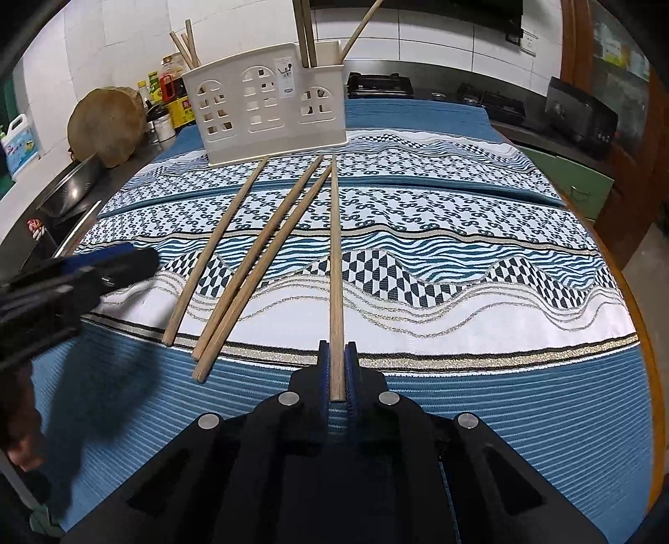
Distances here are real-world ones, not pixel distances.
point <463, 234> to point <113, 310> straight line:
298 mm.
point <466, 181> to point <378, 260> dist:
146 mm.
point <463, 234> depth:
178 mm.
